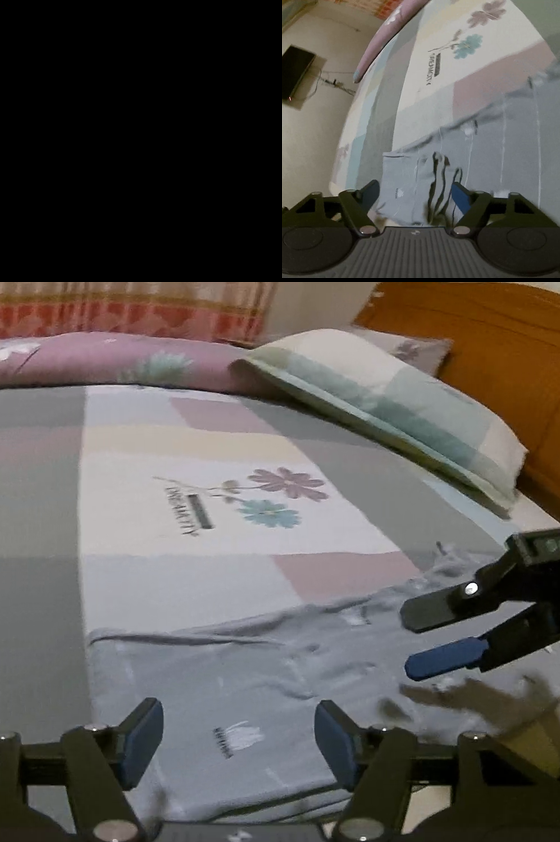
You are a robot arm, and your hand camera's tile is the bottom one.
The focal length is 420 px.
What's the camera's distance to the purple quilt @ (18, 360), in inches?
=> 28.3 in
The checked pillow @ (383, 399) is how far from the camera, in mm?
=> 850 mm
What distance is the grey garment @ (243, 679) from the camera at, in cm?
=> 25.8 cm
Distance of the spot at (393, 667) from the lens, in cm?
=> 30.0 cm
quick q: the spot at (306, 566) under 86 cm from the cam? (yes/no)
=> yes
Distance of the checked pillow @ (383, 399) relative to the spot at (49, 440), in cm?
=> 66.4 cm
